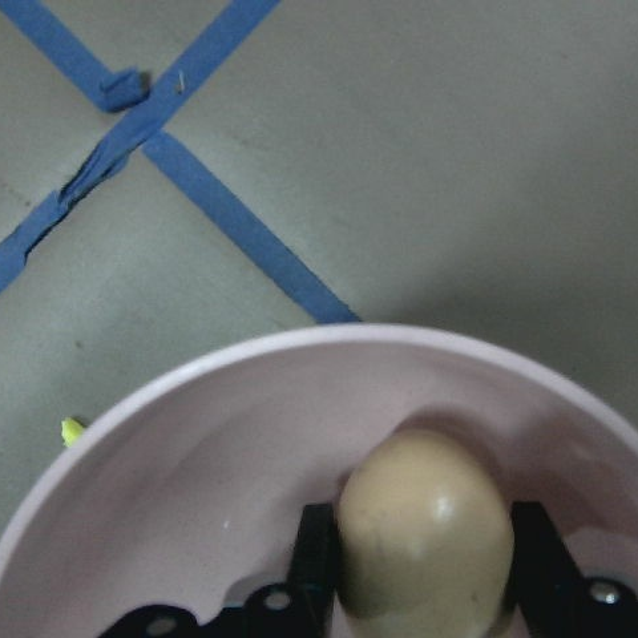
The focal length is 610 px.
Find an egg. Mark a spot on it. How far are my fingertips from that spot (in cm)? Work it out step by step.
Where the fingertips would meet: at (420, 541), depth ≈ 16.0 cm
Egg: at (427, 537), depth ≈ 13.6 cm
Forward = object depth - fingertip depth = 13.6 - 16.0 = -2.4 cm
Right of the fingertips ≈ 0.0 cm
Down from the fingertips ≈ -1.0 cm
Straight-line distance = √(forward² + right² + down²) = √((-2.4)² + 0.0² + (-1.0)²) = 2.6 cm
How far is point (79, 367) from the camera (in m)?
0.179
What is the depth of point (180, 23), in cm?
17.4
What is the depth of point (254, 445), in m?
0.168
